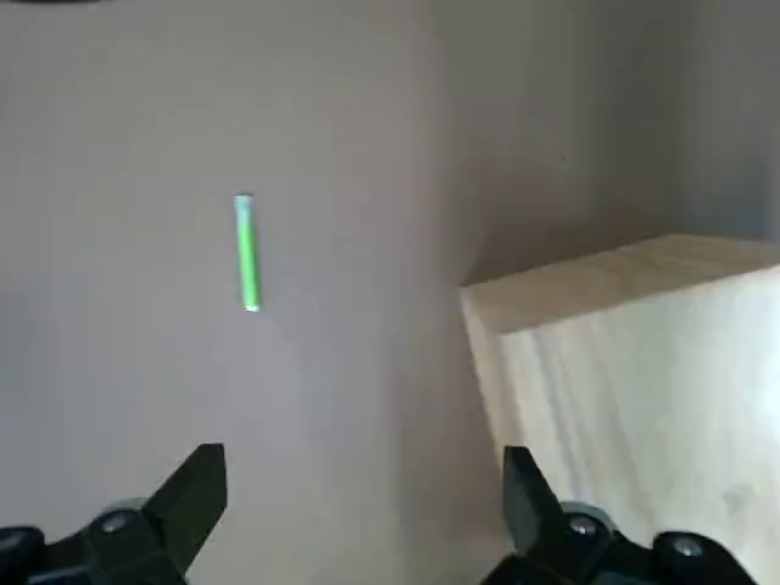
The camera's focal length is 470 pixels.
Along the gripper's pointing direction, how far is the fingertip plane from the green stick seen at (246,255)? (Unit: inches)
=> 15.6 in
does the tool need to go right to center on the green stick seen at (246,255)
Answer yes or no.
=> no
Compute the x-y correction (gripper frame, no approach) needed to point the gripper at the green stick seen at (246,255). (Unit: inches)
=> left by 6.5 in and up by 2.0 in
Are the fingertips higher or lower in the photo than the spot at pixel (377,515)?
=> higher
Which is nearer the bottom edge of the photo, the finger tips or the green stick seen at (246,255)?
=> the finger tips
